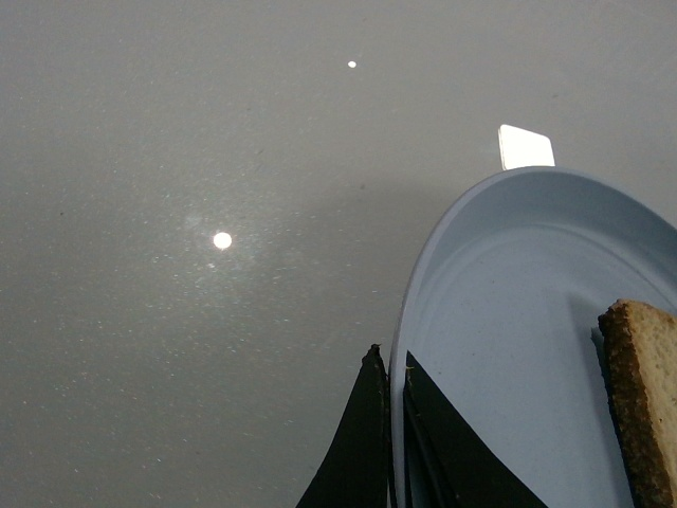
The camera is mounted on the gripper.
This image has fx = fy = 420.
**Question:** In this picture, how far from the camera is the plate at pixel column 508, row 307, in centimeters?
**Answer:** 14.2 cm

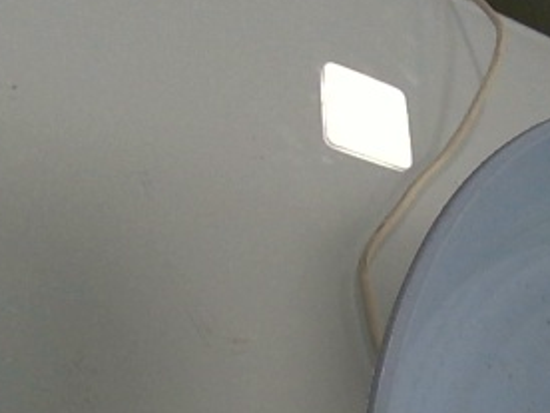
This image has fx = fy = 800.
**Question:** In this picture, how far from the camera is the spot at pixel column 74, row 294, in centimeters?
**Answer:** 39.9 cm

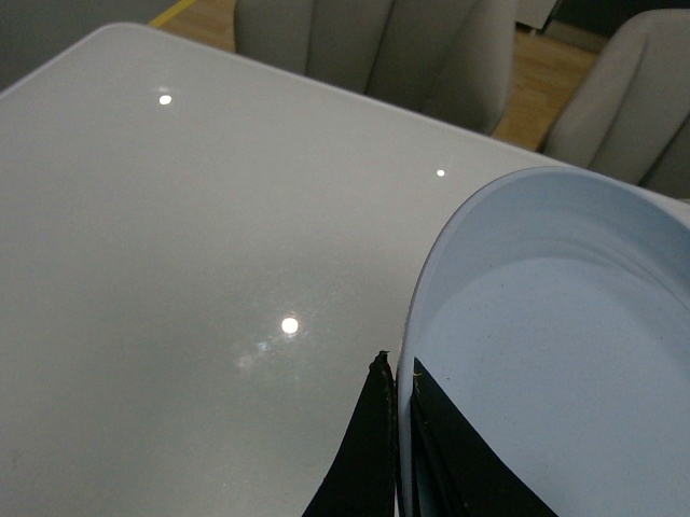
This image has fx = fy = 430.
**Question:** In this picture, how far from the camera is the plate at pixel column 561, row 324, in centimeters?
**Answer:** 14.8 cm

